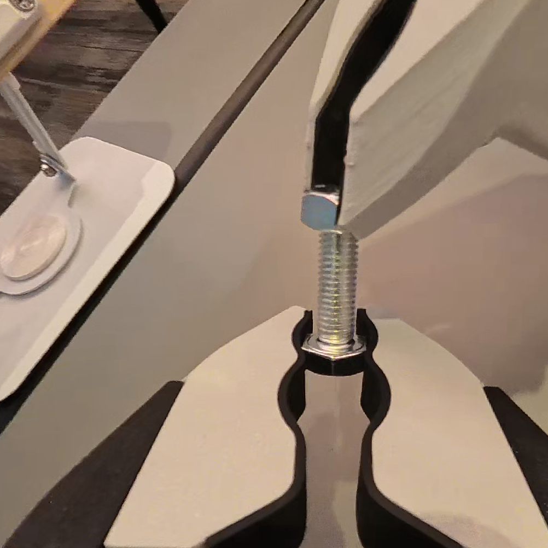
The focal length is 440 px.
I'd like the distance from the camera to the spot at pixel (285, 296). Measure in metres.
approx. 0.274 metres
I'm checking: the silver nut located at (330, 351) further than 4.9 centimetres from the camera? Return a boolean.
true
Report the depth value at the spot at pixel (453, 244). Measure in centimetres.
approx. 24.3 centimetres
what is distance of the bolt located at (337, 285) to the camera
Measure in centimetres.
approx. 10.7 centimetres
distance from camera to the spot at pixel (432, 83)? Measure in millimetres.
approx. 72 millimetres
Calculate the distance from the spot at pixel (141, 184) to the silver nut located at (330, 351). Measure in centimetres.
approx. 32.0 centimetres
